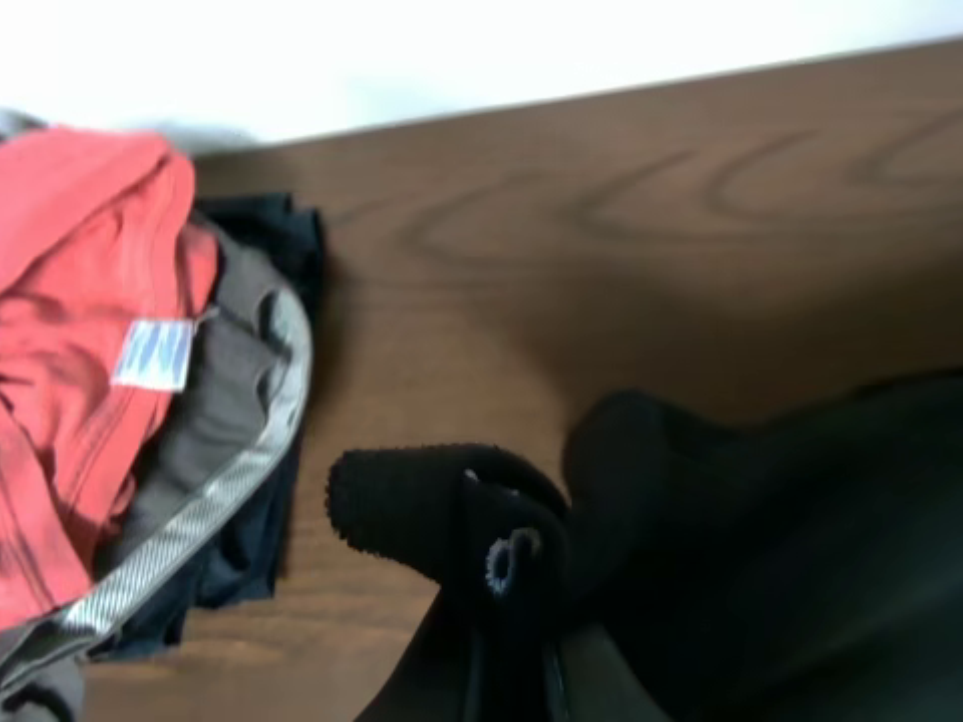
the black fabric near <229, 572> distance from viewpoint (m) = 0.325
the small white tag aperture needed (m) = 0.032
